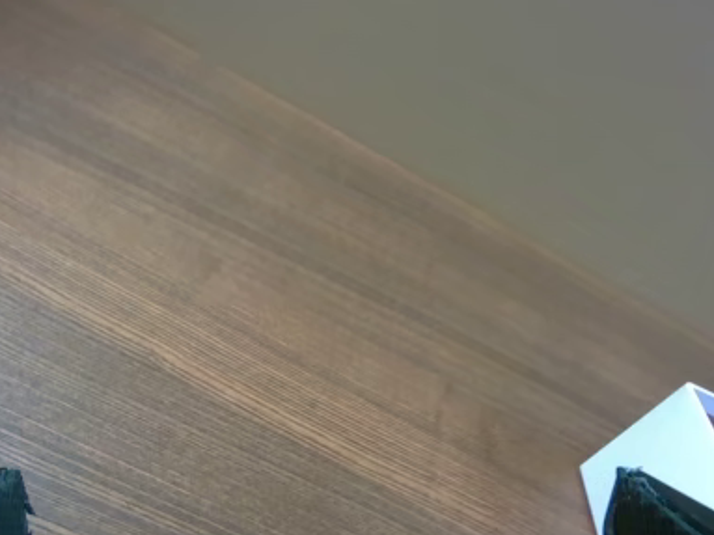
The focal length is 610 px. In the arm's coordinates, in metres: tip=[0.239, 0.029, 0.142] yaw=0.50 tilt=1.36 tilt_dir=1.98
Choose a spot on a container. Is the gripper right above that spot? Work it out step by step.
Container: at (673, 461)
Where the gripper would land: below the image
Error right in the image ≈ 0.249 m
Error up in the image ≈ 0.136 m
Image right, in the arm's axes = (cos(yaw), sin(yaw)) = (cos(0.50), sin(0.50)) = (0.878, 0.479)
Image up, in the arm's axes = (-sin(yaw), cos(yaw)) = (-0.479, 0.878)
Move = error right * image right + error up * image up = 0.249 * (0.878, 0.479) + 0.136 * (-0.479, 0.878) = (0.153, 0.239) m
Target = tip + move = (0.239, 0.029) + (0.153, 0.239) = (0.392, 0.268) m
Length of the move = sqrt(0.153^2 + 0.239^2) = 0.284 m
Lined up (within 0.02 m)? 0.284 >= 0.02, so no
